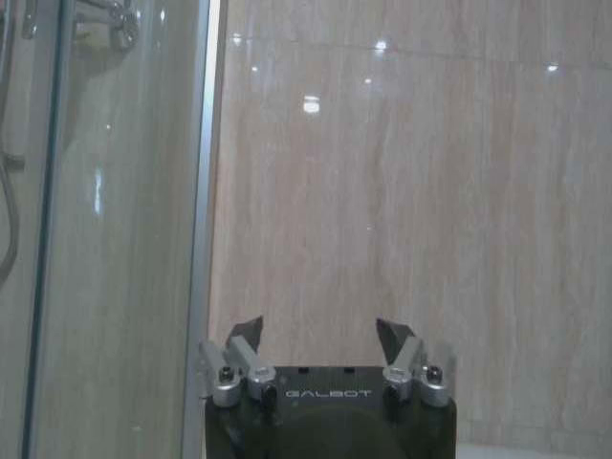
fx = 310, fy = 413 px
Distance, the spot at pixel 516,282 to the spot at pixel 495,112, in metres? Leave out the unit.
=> 0.270
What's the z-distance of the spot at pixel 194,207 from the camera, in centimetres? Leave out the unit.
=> 59.0
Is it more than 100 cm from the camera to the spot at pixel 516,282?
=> No.
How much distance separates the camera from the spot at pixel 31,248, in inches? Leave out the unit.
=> 10.2
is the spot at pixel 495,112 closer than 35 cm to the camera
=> No.
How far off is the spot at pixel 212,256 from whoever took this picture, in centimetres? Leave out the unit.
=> 61.8
